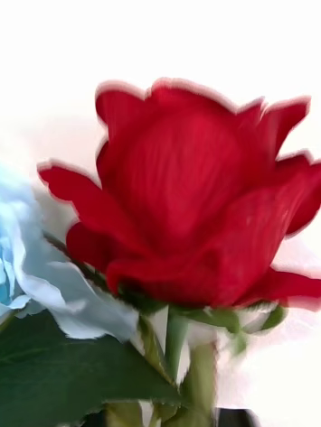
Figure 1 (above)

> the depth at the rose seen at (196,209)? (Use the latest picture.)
approximately 8.5 centimetres
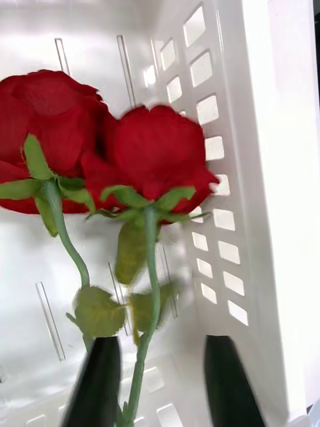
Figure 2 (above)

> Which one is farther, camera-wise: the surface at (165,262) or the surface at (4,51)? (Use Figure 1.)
the surface at (4,51)
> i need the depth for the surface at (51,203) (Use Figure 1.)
approximately 15.0 centimetres
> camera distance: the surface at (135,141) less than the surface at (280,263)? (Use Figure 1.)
yes
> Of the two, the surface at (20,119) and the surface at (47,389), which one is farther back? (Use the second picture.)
the surface at (47,389)
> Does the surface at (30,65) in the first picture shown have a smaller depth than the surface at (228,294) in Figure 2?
yes
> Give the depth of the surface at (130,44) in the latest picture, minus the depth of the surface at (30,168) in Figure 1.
5.1 centimetres
